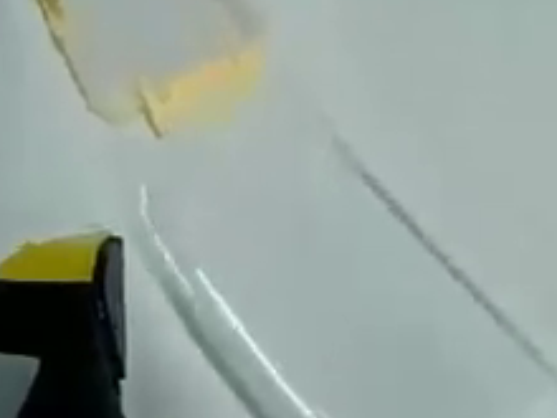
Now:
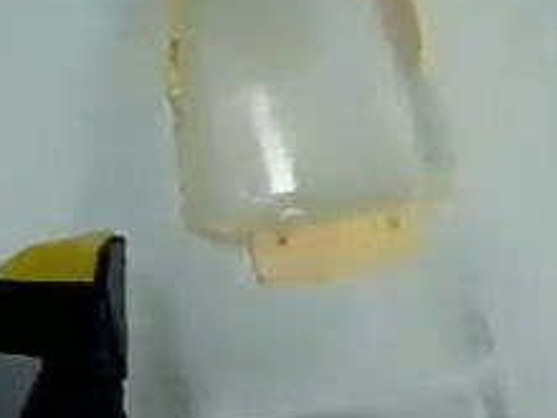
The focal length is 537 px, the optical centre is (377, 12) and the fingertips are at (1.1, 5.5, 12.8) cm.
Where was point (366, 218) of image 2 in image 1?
[216, 63]
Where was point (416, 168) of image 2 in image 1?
[240, 30]
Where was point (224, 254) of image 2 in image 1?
[127, 129]
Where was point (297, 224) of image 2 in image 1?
[172, 81]
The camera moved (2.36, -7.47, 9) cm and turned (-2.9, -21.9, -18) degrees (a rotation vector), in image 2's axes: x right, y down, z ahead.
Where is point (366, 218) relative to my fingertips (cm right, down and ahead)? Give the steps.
Match in image 1: (216, 63)
Lens distortion: small
Corrected for the turn = (216, 63) rotated by (2.9, 21.9, 18) degrees = (420, 16)
Disparity in y = 16 − 218 = -202 px
Pixels from centre = 16 − 12 = 4 px
Depth = (focal length × move down − pixels from centre × move ahead) / disparity = (537 × (-7.47) − 4 × 9) / (-202) = (-4011.39 − 36) / (-202) = -4047.39 / (-202) = 20.0 cm
Right of the camera ≈ -0.4 cm
Down from the camera ≈ 8.1 cm
From the fingertips = (right, down, depth) − fingertips = (-0.4, 8.1, 20.0) − (1.1, 5.5, 12.8) = (-1.5, 2.6, 7.2) cm
Would the fingertips close on that exact spot? no
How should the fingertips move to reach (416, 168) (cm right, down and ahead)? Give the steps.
Match in image 1: (240, 30)
Lens distortion: small
Corrected for the turn = (240, 30) rotated by (2.9, 21.9, 18) degrees = (451, -8)
Disparity in y = -8 − 168 = -176 px
Pixels from centre = -8 − 12 = -20 px
Depth = (focal length × move down − pixels from centre × move ahead) / disparity = (537 × (-7.47) − (-20) × 9) / (-176) = (-4011.39 − (-180)) / (-176) = -3831.39 / (-176) = 21.8 cm
Right of the camera ≈ 1.6 cm
Down from the camera ≈ 6.5 cm
From the fingertips = (right, down, depth) − fingertips = (1.6, 6.5, 21.8) − (1.1, 5.5, 12.8) = (0.5, 1.0, 9.0) cm
Would the fingertips close on that exact spot? no
